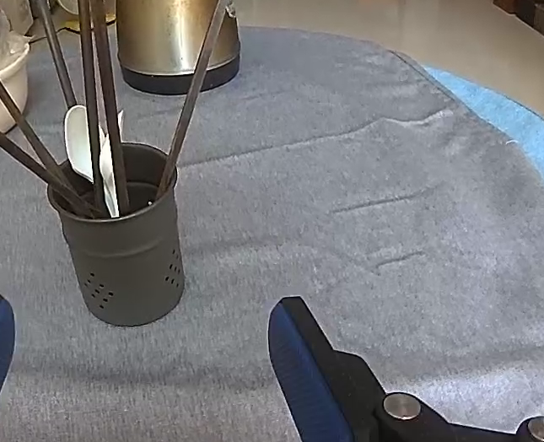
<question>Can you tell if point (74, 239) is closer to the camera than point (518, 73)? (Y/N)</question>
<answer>Y</answer>
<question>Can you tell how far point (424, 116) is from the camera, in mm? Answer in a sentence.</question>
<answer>Seen from the camera, point (424, 116) lies at a depth of 563 mm.</answer>
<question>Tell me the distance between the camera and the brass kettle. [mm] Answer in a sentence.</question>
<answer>The photo places the brass kettle at a depth of 529 mm.</answer>
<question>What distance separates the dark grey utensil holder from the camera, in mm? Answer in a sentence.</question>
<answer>The dark grey utensil holder lies at roughly 296 mm from the camera.</answer>
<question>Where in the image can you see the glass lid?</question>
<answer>This image doesn't seem to have a glass lid in it.</answer>
